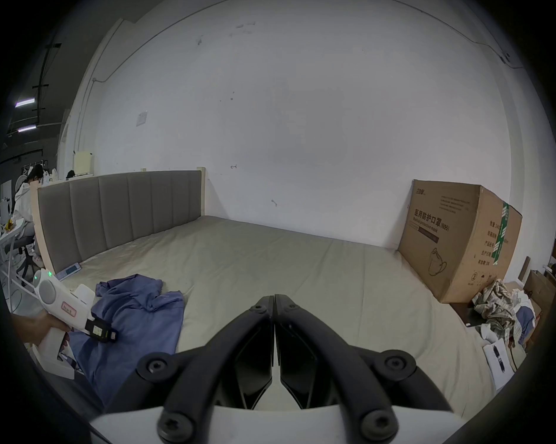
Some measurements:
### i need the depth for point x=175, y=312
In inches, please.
~14 in

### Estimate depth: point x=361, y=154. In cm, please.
~92 cm

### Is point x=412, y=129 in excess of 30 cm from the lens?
yes

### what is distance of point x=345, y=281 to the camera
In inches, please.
~23 in

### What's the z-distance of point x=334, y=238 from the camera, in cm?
~110 cm

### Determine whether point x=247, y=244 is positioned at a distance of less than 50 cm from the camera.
no

